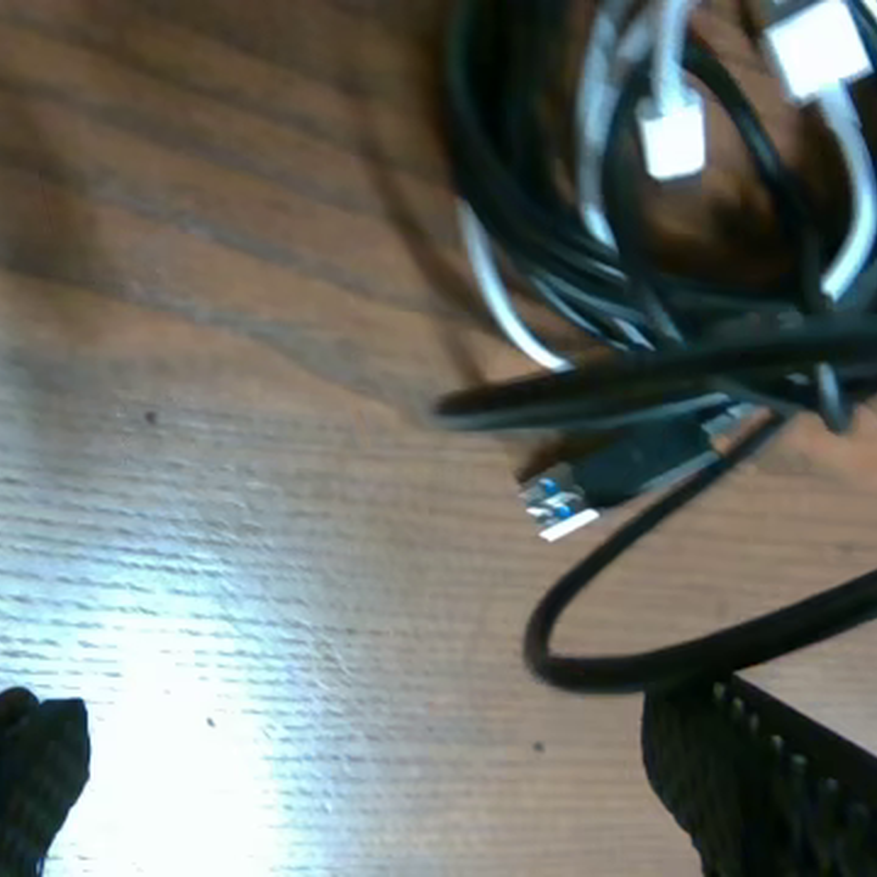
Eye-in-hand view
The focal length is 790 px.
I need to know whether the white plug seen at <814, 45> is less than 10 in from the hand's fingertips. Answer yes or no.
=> yes
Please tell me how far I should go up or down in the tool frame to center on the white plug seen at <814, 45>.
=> 2.9 in up
